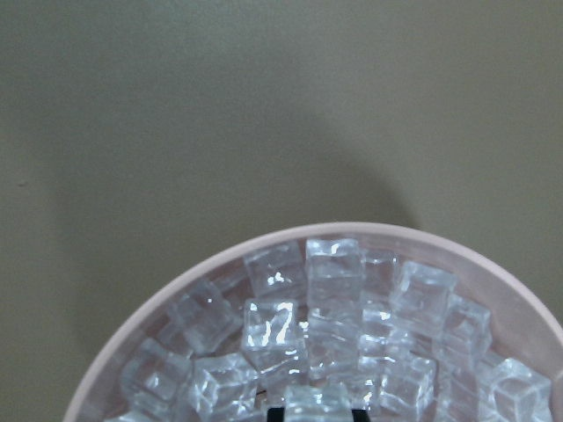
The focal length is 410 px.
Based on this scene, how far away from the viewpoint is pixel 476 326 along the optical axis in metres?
0.177

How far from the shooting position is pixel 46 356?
224 mm

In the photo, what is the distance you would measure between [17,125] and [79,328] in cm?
11.4

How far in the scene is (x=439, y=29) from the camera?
0.233 metres

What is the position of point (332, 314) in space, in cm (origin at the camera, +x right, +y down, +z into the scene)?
(2.2, 4.5, 17.5)

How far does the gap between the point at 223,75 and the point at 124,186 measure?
8.1cm

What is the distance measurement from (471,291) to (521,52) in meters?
0.158

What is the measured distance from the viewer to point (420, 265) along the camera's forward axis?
0.580 feet

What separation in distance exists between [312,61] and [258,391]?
0.569 feet

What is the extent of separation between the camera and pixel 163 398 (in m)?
0.170

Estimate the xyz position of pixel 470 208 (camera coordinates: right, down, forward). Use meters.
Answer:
(0.113, -0.001, 0.244)

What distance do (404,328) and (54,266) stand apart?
0.184m

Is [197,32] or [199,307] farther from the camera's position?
[197,32]

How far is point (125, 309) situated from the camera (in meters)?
0.227

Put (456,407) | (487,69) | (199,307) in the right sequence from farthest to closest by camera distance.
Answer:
(487,69) > (456,407) > (199,307)

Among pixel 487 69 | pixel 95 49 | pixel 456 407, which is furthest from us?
pixel 487 69

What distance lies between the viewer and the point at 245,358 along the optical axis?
6.98 inches

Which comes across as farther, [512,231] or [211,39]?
[512,231]

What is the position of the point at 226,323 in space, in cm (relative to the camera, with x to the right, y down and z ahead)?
(-2.4, 4.9, 17.4)

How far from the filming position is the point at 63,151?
21.7 cm

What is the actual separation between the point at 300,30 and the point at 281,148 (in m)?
0.066

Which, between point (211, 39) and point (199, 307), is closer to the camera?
point (199, 307)

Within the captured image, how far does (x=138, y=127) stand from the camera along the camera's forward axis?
8.67 inches
